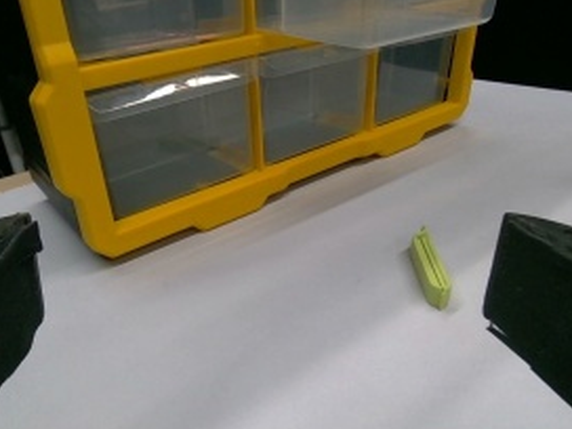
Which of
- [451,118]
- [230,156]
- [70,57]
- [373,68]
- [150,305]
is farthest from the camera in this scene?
[451,118]

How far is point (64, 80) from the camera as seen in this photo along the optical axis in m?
0.219

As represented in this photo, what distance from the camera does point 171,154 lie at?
0.291 meters

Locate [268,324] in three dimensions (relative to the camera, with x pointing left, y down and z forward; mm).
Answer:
(10, 56, 230)

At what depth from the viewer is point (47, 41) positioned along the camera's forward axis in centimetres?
21.2

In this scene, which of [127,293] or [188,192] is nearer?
[127,293]

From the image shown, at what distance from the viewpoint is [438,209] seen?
0.337 meters

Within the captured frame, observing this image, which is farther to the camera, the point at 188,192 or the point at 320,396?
the point at 188,192

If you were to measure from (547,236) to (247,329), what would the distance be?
16.5cm

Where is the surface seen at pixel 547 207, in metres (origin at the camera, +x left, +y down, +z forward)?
(-0.180, -0.005, 0.339)

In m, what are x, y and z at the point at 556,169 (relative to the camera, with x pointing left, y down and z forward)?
(-0.217, -0.036, 0.397)

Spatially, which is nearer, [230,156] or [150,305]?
[150,305]

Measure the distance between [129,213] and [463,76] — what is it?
350 mm

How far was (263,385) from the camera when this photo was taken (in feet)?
0.640

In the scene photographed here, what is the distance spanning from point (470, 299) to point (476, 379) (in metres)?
0.056

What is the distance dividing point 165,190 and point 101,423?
157 mm

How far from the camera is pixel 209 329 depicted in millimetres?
226

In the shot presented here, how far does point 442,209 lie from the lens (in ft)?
1.106

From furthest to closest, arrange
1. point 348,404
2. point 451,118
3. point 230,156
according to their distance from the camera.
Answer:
point 451,118 → point 230,156 → point 348,404

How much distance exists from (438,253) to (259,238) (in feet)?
0.364

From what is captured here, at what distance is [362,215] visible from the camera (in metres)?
0.331

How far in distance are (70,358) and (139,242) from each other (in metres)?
0.089

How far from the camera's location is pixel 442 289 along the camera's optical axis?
9.34 inches
